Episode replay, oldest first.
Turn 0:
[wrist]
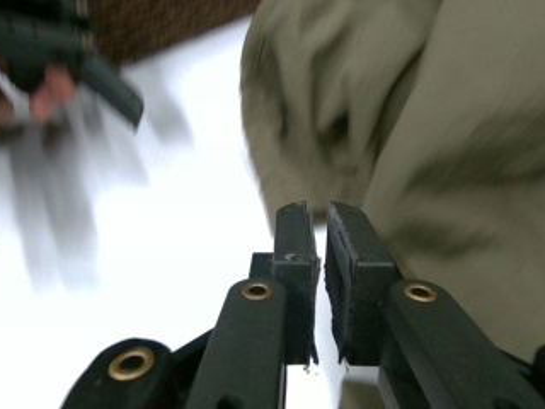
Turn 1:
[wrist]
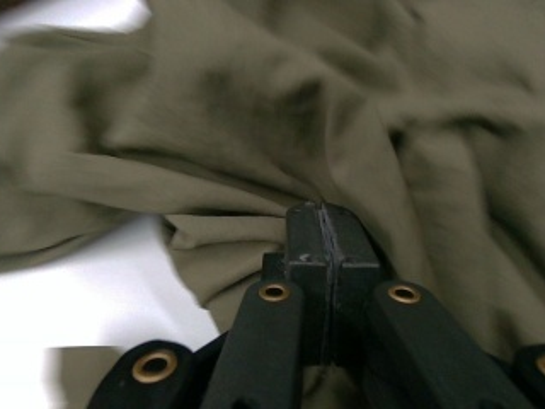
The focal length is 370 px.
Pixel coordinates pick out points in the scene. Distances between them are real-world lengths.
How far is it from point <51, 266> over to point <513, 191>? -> 8 inches.
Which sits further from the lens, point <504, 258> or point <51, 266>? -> Point <51, 266>.
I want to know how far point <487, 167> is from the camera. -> 5 inches.
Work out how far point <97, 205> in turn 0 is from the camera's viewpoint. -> 9 inches.
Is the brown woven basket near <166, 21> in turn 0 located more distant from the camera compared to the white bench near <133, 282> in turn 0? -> Yep.
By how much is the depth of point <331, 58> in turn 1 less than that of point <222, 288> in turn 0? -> 2 inches.
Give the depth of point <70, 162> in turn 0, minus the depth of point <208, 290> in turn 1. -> 5 inches.
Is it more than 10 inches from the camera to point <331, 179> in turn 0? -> Nope.
